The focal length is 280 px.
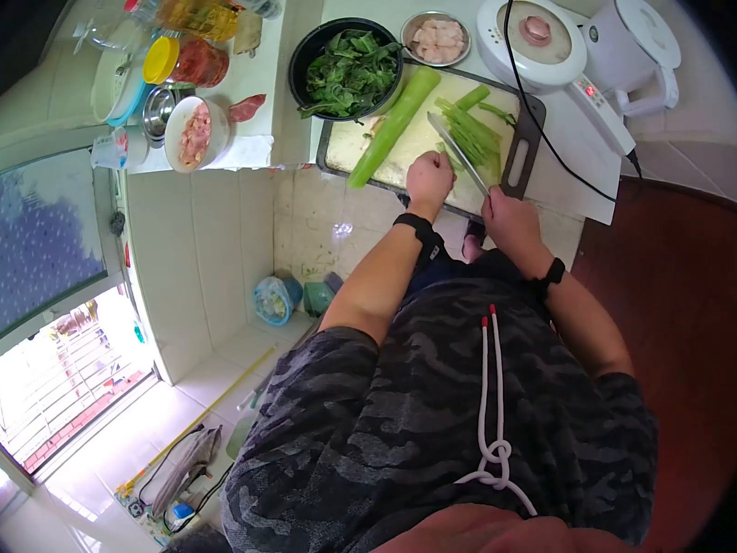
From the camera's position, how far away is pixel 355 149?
21.10 inches

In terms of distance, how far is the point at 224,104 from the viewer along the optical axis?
16.73 inches

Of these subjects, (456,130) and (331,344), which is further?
(456,130)

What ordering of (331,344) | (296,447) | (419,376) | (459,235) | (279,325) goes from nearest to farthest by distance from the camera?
1. (296,447)
2. (419,376)
3. (331,344)
4. (459,235)
5. (279,325)

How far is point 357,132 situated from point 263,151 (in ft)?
0.633

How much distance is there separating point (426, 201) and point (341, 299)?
0.699 ft

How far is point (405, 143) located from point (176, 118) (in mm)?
463

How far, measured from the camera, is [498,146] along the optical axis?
1.481ft

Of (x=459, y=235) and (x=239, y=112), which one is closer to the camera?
(x=239, y=112)

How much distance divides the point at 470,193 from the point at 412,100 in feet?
0.666

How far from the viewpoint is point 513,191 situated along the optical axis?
48.3cm

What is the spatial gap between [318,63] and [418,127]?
0.229 meters

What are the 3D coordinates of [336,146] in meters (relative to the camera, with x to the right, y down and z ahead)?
(-0.064, -0.273, 0.545)

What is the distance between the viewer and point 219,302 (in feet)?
3.901

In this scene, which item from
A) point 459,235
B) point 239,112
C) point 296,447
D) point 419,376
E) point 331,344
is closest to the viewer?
point 296,447

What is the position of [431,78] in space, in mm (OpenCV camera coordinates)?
(121, -355, 410)

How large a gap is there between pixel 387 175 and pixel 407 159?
0.052 metres

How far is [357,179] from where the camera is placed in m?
0.525

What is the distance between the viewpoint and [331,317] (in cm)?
34.0

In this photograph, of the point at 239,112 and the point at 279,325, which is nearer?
the point at 239,112

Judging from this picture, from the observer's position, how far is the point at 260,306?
1.408 meters

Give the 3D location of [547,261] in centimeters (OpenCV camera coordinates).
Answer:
(27.0, -2.3, 36.3)

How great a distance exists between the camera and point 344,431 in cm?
20.4
